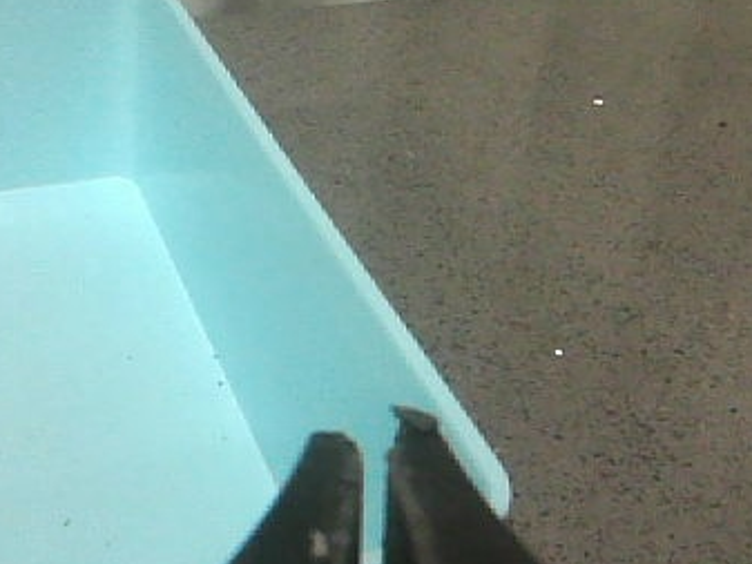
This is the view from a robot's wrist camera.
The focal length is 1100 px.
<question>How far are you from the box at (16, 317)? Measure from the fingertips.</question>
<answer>Roughly 11.7in.</answer>
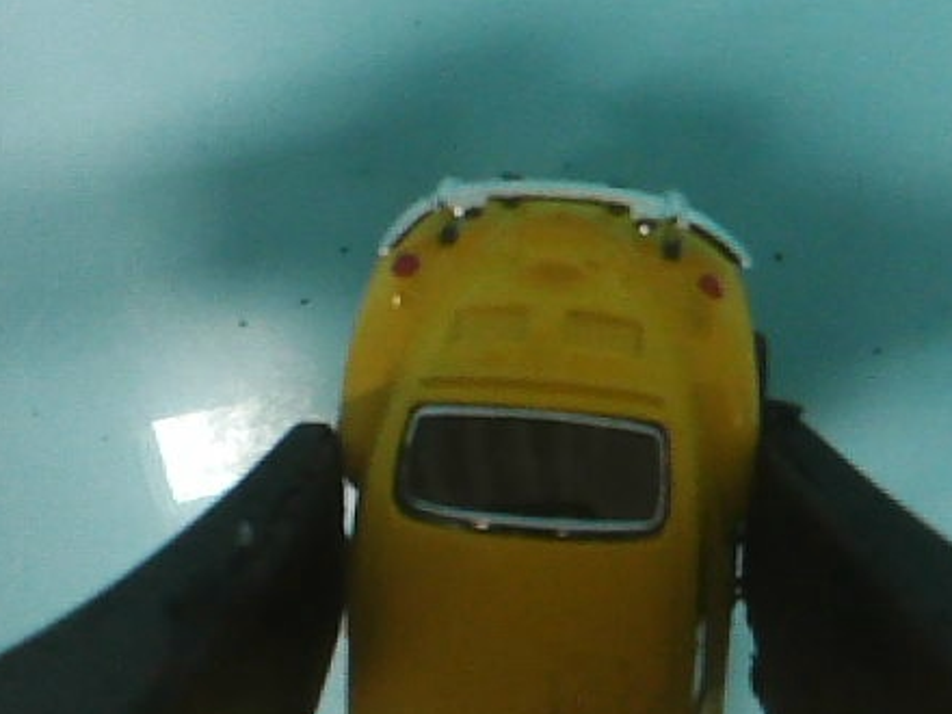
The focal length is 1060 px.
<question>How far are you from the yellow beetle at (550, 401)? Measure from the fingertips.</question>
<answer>Roughly 0.9in.</answer>
